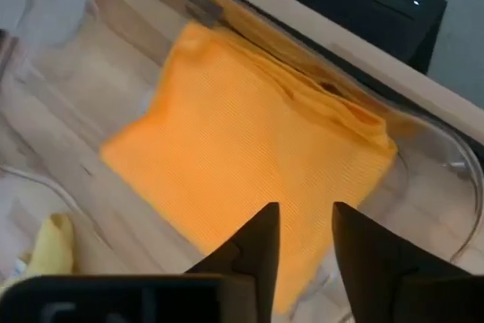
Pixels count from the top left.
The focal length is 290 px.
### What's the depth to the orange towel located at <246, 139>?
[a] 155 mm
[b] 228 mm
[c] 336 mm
[b] 228 mm

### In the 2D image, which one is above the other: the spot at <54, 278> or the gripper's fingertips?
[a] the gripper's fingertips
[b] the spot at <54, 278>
[a] the gripper's fingertips

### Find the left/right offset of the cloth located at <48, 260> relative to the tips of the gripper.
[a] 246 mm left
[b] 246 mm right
[a] 246 mm left

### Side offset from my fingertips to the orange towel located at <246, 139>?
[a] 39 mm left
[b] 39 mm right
[a] 39 mm left

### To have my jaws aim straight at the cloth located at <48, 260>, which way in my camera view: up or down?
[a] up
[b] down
[b] down

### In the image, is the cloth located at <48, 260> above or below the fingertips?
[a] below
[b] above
[a] below

